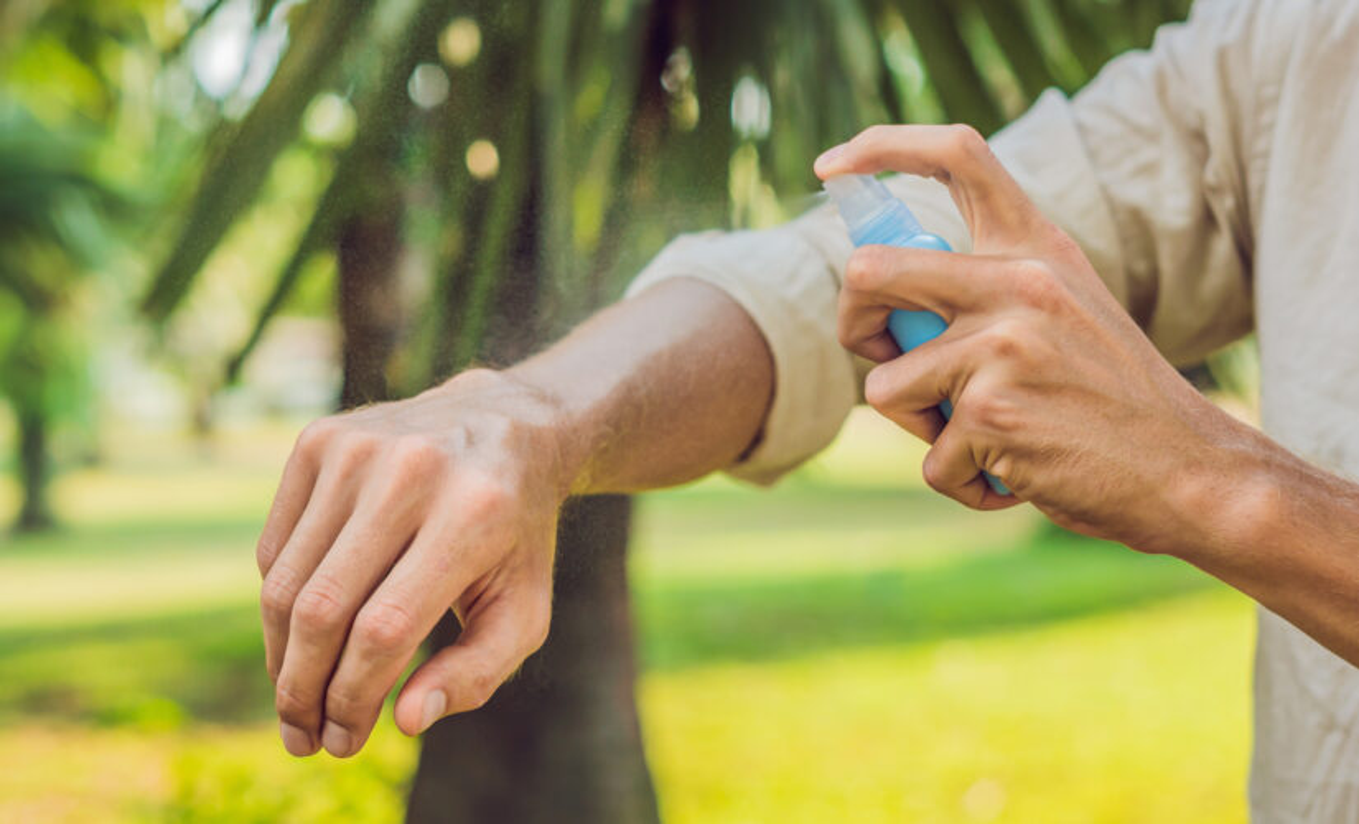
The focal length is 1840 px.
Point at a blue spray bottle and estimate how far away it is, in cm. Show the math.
Location: (891, 231)
Edges: (855, 175), (997, 491)
Apparent size = sqrt((997 - 855)**2 + (491 - 175)**2) = 346 px
Real size ~ 12.0 cm
Distance = focal length * real size / apparent size = 1840 * 12.0 / 346 = 63.8 cm
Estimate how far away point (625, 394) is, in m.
0.699
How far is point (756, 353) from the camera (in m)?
0.756
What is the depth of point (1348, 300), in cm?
73.9
